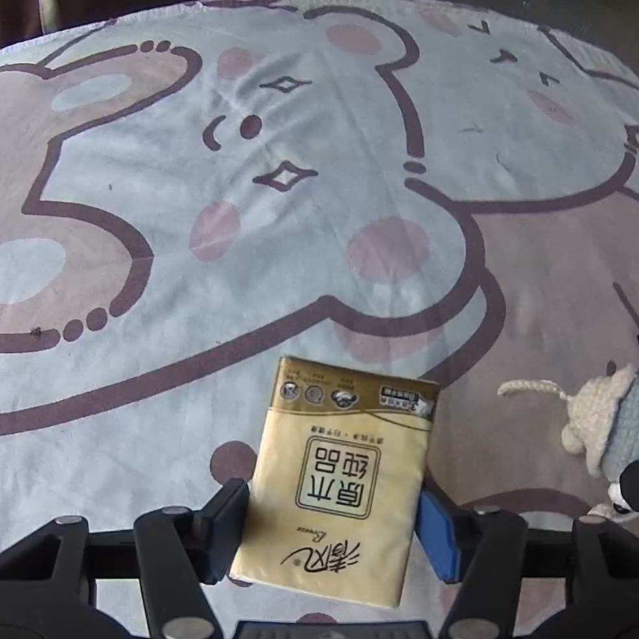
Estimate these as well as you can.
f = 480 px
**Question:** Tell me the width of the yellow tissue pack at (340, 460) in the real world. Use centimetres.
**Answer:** 4.4 cm.

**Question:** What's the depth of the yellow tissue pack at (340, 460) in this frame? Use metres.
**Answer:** 0.127 m.

